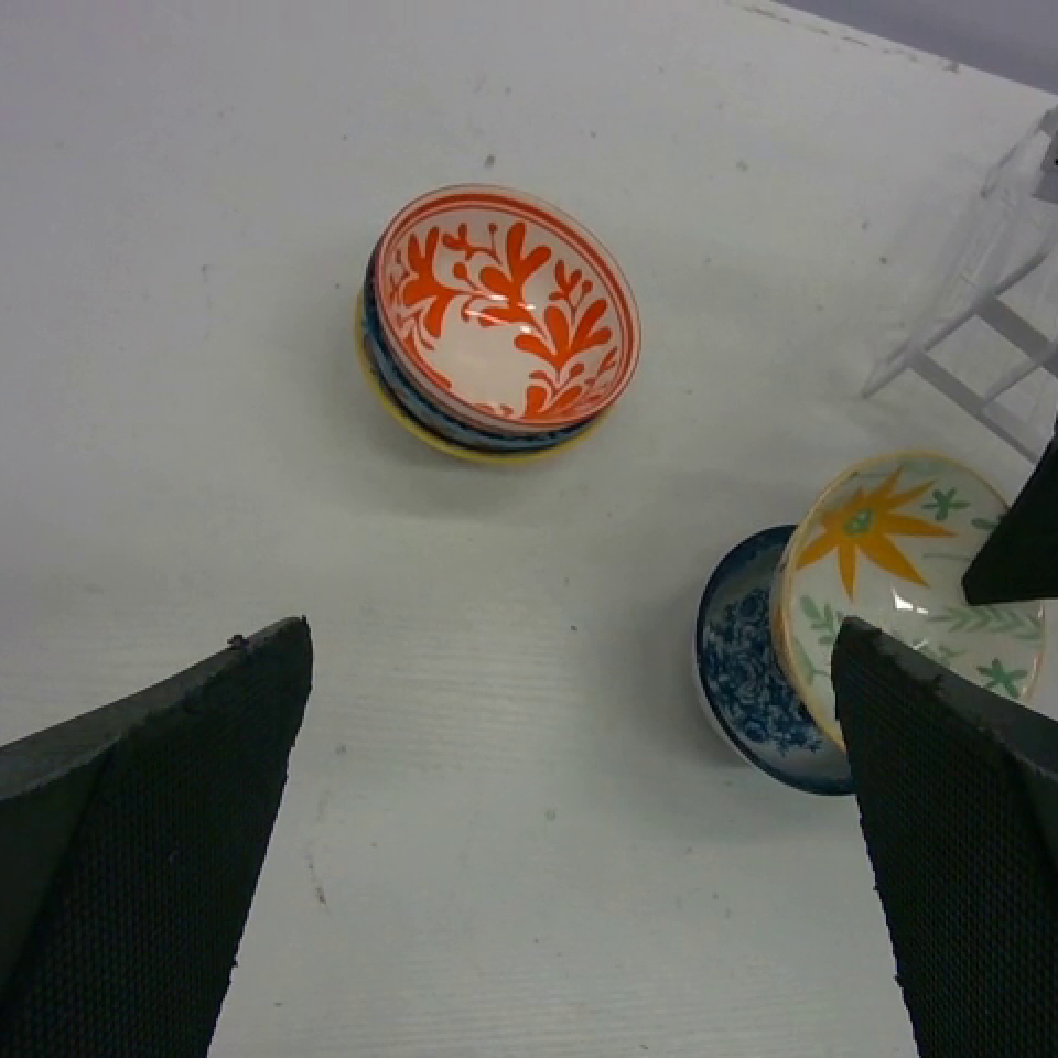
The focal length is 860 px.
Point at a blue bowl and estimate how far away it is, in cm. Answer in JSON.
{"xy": [754, 706], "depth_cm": 38.0}
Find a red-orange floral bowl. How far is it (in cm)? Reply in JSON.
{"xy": [510, 318], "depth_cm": 40.3}
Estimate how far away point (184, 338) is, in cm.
38.8
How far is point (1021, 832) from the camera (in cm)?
8.0
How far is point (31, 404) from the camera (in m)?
0.358
